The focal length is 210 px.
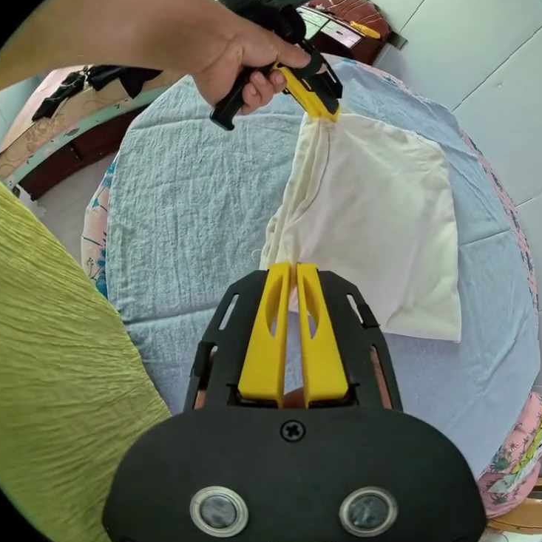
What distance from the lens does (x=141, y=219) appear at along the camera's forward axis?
0.191m

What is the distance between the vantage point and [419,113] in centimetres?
39.1

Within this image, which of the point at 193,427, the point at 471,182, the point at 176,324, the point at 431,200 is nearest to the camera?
the point at 193,427

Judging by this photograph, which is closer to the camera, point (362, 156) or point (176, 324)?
point (176, 324)

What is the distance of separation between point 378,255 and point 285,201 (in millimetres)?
117

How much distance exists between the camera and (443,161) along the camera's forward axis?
0.858 feet

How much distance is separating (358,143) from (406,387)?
33.4 cm

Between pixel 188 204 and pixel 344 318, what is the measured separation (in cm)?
19.4

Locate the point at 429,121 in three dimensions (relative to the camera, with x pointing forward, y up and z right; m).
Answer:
(0.391, 0.452, 0.450)

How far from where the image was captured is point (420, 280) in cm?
21.1

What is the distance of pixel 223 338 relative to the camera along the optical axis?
0.077m

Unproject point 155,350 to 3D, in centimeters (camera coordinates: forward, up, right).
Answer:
(16.2, -6.9, -10.5)

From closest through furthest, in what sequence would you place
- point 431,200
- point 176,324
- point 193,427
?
1. point 193,427
2. point 176,324
3. point 431,200

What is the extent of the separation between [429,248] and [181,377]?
0.330 metres

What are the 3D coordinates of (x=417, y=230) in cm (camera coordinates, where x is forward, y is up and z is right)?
(22.6, 5.6, 19.4)

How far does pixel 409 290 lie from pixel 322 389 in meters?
0.208

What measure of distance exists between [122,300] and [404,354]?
0.310 m

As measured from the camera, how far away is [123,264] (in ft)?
0.576

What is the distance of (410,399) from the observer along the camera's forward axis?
18.5 cm

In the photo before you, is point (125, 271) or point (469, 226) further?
point (469, 226)

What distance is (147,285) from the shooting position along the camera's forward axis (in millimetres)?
176

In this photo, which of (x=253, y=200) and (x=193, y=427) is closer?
(x=193, y=427)

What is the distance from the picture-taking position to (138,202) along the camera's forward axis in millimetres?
195
